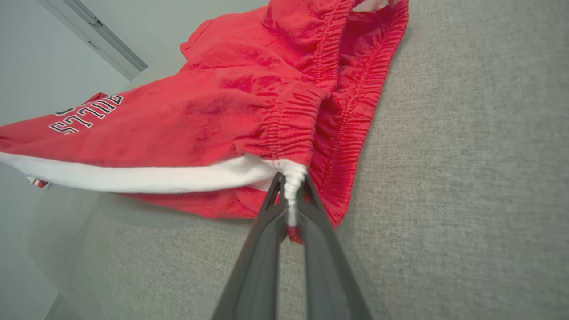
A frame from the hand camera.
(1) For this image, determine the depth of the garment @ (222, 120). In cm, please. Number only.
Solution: 13.2
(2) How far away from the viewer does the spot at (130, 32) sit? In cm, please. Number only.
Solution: 84.7
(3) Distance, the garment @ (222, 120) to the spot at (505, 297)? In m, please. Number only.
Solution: 0.151
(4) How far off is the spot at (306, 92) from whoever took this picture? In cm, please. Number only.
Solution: 12.1
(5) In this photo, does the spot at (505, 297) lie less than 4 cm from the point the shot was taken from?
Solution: nope
